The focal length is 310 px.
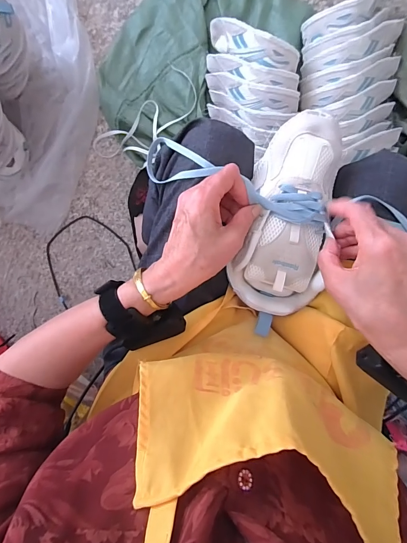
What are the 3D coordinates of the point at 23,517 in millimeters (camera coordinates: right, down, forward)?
(-110, 151, 194)

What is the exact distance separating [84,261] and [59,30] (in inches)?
22.02

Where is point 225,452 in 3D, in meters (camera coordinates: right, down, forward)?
(0.015, 0.121, 0.209)

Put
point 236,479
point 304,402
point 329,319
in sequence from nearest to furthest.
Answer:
point 236,479 < point 304,402 < point 329,319

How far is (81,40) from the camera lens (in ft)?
2.423

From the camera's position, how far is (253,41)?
61.9 cm

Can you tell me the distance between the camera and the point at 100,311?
0.985ft

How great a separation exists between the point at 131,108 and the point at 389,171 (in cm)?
61.3

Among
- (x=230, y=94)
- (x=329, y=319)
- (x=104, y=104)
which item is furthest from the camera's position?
(x=104, y=104)

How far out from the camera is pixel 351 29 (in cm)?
60.9

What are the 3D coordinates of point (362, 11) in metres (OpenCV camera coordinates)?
(0.313, -0.512, 0.610)

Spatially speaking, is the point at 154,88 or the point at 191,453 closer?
the point at 191,453

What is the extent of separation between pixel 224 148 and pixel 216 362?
241 millimetres

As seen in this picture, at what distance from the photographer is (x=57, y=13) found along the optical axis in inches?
29.39

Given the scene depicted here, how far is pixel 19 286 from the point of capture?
0.844 meters

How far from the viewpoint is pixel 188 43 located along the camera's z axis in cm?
73.4

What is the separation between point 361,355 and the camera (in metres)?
0.327

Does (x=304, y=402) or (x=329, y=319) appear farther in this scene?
(x=329, y=319)

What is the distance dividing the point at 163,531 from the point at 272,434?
0.089 metres

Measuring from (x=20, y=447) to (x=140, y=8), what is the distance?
3.045 feet

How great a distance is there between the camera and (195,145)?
373 mm

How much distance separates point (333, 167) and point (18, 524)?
0.415m

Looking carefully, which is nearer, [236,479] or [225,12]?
[236,479]
